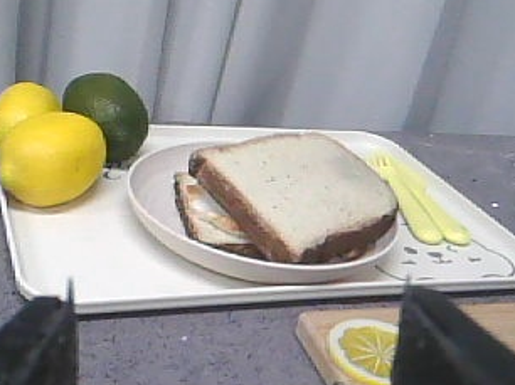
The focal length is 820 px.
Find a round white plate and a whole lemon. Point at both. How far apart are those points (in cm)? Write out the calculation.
Round white plate: pixel (150, 180), depth: about 62.1 cm
Whole lemon: pixel (53, 155), depth: about 55.4 cm
Offset in the image plane: about 6.2 cm
Depth offset = 62.1 - 55.4 = 6.7 cm
Straight-line distance = sqrt(offset in the image plane^2 + depth offset^2) = sqrt(6.2^2 + 6.7^2) = 9.1 cm
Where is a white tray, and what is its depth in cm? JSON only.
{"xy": [90, 242], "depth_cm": 54.6}
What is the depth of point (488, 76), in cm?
89.6
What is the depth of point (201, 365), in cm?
45.0
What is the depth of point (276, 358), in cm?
46.7
